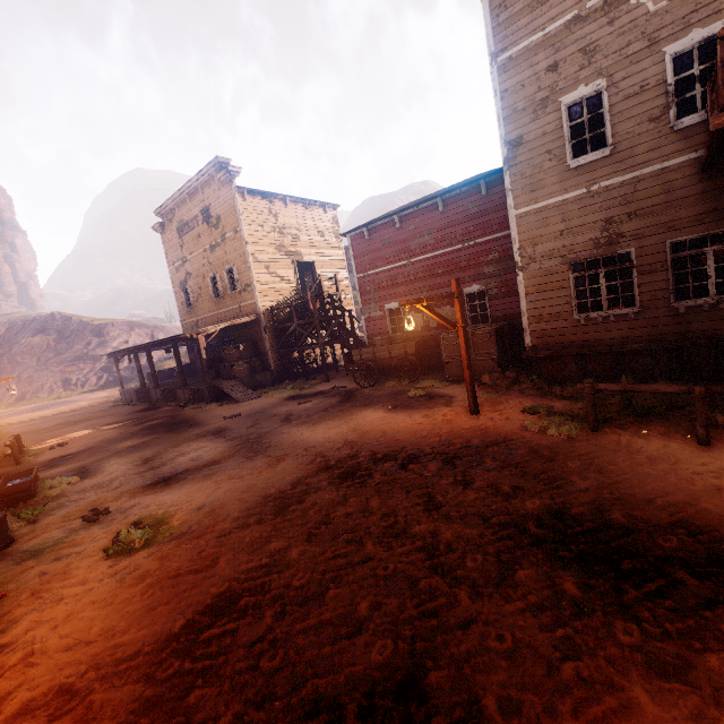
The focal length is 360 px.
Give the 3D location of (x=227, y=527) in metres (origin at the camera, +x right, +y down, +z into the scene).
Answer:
(-2.10, 2.59, 5.66)

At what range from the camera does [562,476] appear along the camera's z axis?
539cm

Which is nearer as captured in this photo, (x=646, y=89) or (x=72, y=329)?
(x=646, y=89)

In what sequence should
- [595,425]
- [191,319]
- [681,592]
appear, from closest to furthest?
[681,592], [595,425], [191,319]

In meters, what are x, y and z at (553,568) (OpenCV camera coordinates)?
(1.94, 2.09, 3.67)

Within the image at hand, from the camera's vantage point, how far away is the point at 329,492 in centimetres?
623

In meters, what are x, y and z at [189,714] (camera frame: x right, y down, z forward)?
(-1.36, 2.78, 2.85)

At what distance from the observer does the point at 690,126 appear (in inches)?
305

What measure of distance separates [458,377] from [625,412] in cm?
611

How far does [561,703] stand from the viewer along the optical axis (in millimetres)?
2463

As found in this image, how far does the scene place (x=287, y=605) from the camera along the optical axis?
3799mm

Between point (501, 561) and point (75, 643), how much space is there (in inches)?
181

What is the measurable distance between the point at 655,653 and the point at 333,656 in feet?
8.19

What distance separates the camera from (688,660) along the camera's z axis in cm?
259

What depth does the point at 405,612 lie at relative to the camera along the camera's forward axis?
3418 mm

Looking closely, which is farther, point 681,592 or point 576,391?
point 576,391

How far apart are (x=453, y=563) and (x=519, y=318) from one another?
11366 mm

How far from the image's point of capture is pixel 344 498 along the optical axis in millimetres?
5941

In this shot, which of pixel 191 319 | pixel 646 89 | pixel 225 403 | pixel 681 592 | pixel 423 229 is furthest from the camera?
pixel 191 319

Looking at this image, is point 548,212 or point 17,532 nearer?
point 17,532

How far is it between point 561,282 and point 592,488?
6669 millimetres

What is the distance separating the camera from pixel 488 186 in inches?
523

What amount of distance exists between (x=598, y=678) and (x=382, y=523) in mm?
2791
